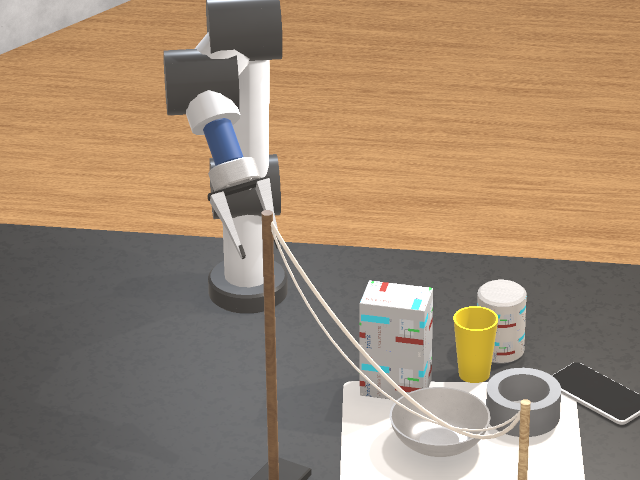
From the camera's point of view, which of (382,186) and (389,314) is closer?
(389,314)

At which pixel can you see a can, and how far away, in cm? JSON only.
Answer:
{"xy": [508, 317], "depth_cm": 366.7}

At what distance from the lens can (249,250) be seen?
12.492 feet

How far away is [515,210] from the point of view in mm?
5409

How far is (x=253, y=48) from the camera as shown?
138.32 inches

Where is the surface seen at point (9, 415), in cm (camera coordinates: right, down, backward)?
(-46.1, 26.1, -361.2)

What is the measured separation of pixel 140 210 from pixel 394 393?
6.218ft

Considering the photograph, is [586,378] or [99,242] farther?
[99,242]

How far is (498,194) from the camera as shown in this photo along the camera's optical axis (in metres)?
5.47

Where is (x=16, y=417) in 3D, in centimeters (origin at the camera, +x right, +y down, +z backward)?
(-45.0, 26.3, -360.7)

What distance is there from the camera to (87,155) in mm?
5643

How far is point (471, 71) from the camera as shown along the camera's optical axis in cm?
598.4

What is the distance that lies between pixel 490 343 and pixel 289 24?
270.0 centimetres

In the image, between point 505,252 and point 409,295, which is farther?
point 505,252

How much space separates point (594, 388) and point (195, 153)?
2.17m

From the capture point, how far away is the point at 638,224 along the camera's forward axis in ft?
17.56

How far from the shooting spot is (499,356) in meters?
3.70

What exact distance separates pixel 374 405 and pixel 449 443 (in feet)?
0.49
